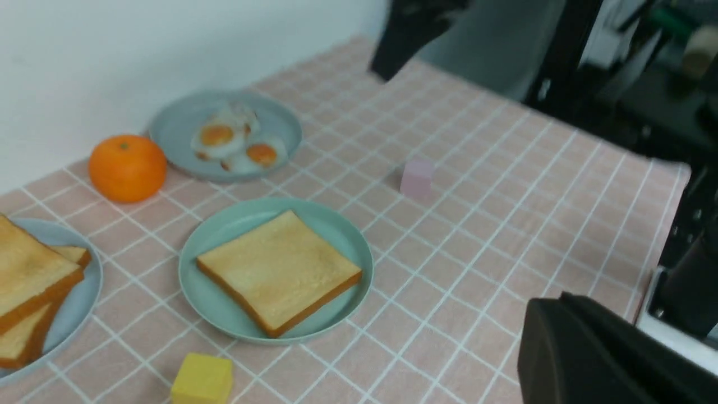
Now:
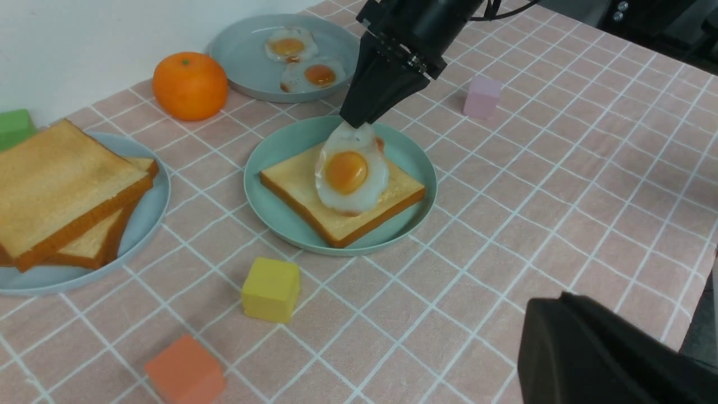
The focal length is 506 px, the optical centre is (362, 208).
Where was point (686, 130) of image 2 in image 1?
[603, 207]
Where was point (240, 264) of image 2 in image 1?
[172, 357]
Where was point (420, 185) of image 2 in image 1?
[357, 268]
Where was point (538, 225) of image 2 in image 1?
[469, 306]
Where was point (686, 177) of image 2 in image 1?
[604, 254]
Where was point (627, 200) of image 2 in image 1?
[551, 279]
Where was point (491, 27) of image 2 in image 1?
[426, 104]
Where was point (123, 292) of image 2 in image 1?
[46, 394]
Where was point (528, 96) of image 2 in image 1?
[460, 174]
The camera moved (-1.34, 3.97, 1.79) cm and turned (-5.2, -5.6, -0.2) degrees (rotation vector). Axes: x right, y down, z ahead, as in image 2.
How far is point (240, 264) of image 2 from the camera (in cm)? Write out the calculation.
Match in image 1: (172, 357)
Lens distortion: small
Corrected for the turn = (172, 357) rotated by (5.2, 5.6, 0.2) degrees = (230, 304)
Parallax in y = 304 - 264 = 40 px
Pixels from centre = 304 - 208 = 96 px
Depth = (focal length * move down - pixels from centre * move ahead) / parallax = (506 * 3.97 - 96 * 1.79) / 40 = (2008.82 - 171.84) / 40 = 1836.98 / 40 = 45.9 cm
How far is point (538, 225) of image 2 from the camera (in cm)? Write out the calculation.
Match in image 1: (469, 306)
Lens distortion: small
Corrected for the turn = (469, 306) rotated by (5.2, 5.6, 0.2) degrees = (520, 261)
Parallax in y = 261 - 225 = 36 px
Pixels from centre = 261 - 208 = 53 px
Depth = (focal length * move down - pixels from centre * move ahead) / parallax = (506 * 3.97 - 53 * 1.79) / 36 = (2008.82 - 94.87) / 36 = 1913.95 / 36 = 53.2 cm
